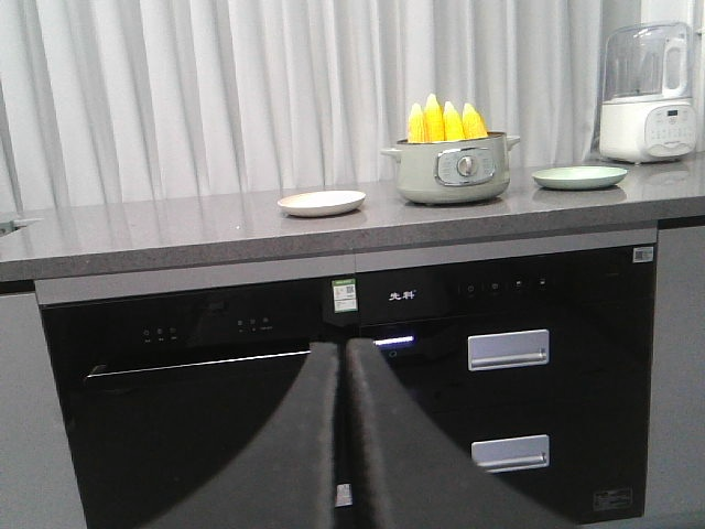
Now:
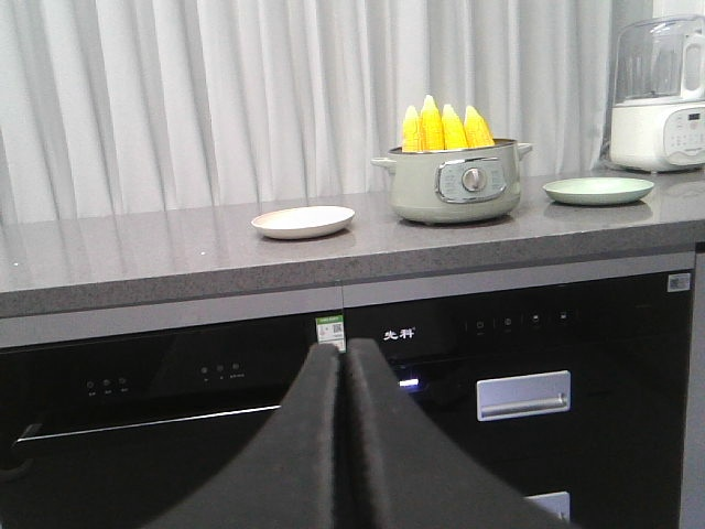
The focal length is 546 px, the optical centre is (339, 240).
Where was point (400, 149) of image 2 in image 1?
[406, 140]
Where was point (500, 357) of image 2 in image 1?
[488, 317]
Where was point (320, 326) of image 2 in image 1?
[335, 288]
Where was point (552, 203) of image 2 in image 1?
[540, 188]
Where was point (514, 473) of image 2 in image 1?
[501, 417]
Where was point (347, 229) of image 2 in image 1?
[359, 209]
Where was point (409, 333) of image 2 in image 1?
[410, 295]
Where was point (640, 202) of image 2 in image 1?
[615, 187]
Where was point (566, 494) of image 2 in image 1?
[547, 437]
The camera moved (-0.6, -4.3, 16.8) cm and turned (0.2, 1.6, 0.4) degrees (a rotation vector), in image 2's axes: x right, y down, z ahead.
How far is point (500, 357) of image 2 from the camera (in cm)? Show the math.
Match in image 1: (488, 317)
Lens distortion: small
With the camera's turn undone = (488, 317) rotated by (-0.2, -1.6, -0.4) degrees = (472, 317)
Shift in y = 317 − 357 = -40 px
Pixels from centre = 317 − 240 = 77 px
Depth = (focal length × move down − pixels from centre × move ahead) / shift = (546 × (-4.3) − 77 × 16.8) / (-40) = (-2347.8 − 1293.6) / (-40) = -3641.4 / (-40) = 91.0 cm
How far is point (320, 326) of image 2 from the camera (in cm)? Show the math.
Match in image 1: (335, 288)
Lens distortion: small
With the camera's turn undone = (335, 288) rotated by (-0.2, -1.6, -0.4) degrees = (320, 290)
Shift in y = 290 − 326 = -36 px
Pixels from centre = 290 − 240 = 50 px
Depth = (focal length × move down − pixels from centre × move ahead) / shift = (546 × (-4.3) − 50 × 16.8) / (-36) = (-2347.8 − 840) / (-36) = -3187.8 / (-36) = 88.6 cm
